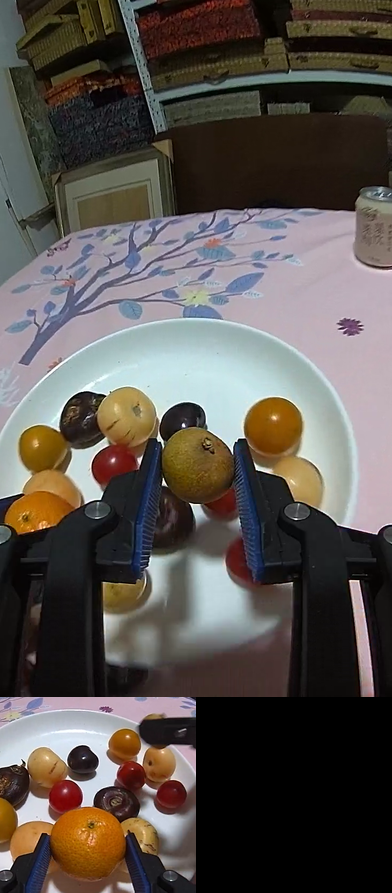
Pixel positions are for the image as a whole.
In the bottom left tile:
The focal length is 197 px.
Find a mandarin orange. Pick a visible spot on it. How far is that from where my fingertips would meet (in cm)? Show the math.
Where the fingertips would meet: pixel (86, 841), depth: about 13.1 cm
Mandarin orange: pixel (87, 843), depth: about 10.2 cm
Ahead = object depth - fingertip depth = 10.2 - 13.1 = -2.9 cm
Right of the fingertips: about 0.1 cm
Down from the fingertips: about -0.6 cm
Total distance = sqrt(ahead^2 + right^2 + down^2) = sqrt((-2.9)^2 + 0.1^2 + (-0.6)^2) = 3.0 cm
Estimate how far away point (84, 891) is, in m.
0.14
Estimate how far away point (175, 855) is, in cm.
15.6
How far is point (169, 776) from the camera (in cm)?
20.4
